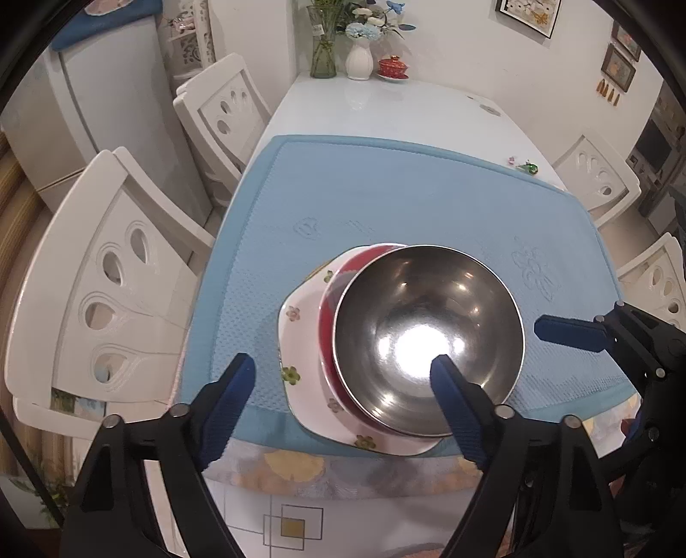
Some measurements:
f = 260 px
- the spot at pixel [270, 210]–the red lidded cup at [392, 67] distance: 25.4 inches
- pixel of the small green trinket: [530, 166]
- far object the spot at pixel [230, 132] vs the spot at pixel [443, 188]: the spot at pixel [230, 132]
- the white flowered plate z distance from camera: 7.6 inches
- blue mat pixel: [386, 193]
- the spot at pixel [531, 376] → the spot at pixel [526, 172] length: 17.0 inches
